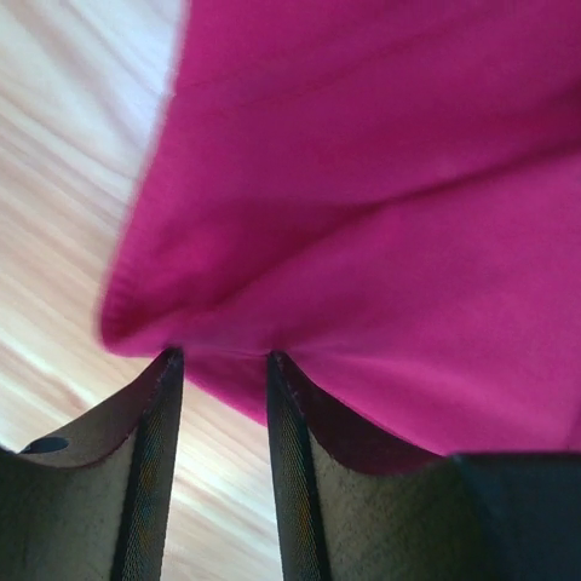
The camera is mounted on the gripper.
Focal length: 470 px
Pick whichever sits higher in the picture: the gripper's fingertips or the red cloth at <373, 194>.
In the picture, the red cloth at <373, 194> appears higher than the gripper's fingertips.

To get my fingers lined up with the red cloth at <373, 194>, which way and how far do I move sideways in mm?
About 37 mm to the right, I think.

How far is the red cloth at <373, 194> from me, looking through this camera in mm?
It's about 115 mm away.

